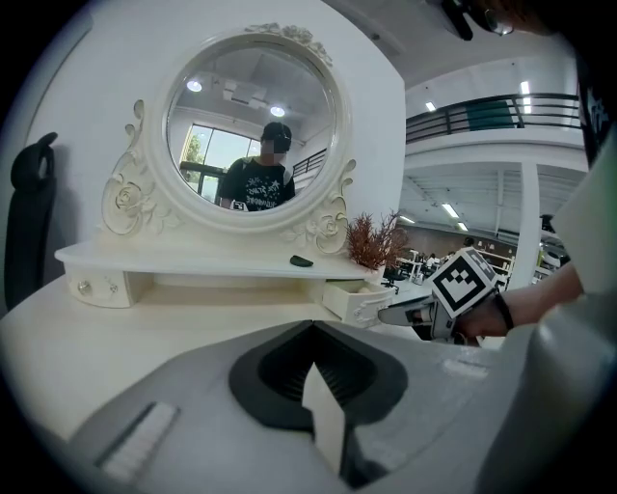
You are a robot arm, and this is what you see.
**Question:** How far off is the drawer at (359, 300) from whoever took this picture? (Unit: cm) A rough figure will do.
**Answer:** 26 cm

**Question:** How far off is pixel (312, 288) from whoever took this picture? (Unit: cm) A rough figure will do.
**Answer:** 37 cm

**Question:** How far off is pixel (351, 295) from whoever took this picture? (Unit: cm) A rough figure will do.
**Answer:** 26 cm

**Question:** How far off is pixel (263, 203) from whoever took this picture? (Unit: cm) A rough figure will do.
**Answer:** 33 cm

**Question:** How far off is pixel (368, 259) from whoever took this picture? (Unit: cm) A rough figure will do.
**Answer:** 44 cm

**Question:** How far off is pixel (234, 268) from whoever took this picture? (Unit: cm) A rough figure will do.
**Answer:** 24 cm

